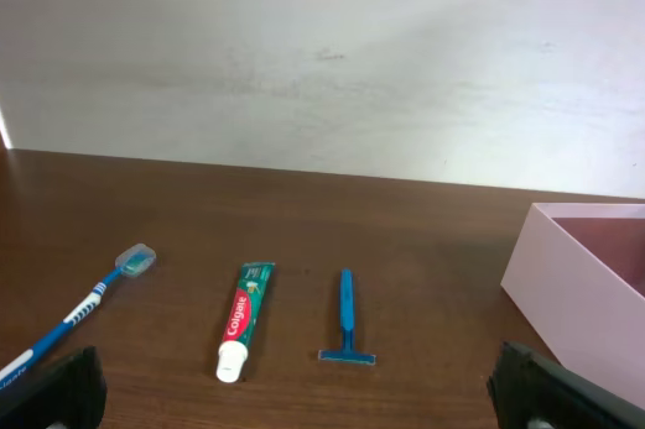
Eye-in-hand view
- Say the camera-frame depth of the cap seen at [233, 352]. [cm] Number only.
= 28.6
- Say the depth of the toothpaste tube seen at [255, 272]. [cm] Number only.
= 37.8
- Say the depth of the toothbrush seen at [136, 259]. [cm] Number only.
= 39.1
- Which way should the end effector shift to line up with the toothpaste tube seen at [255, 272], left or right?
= left
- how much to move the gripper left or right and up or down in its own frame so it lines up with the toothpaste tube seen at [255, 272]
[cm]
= left: 4.3; down: 13.5
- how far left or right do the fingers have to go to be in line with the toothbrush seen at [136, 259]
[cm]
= left: 16.1
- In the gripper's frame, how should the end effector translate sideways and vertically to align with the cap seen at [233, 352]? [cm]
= left: 4.9; down: 13.7
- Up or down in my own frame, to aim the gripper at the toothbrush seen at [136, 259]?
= down
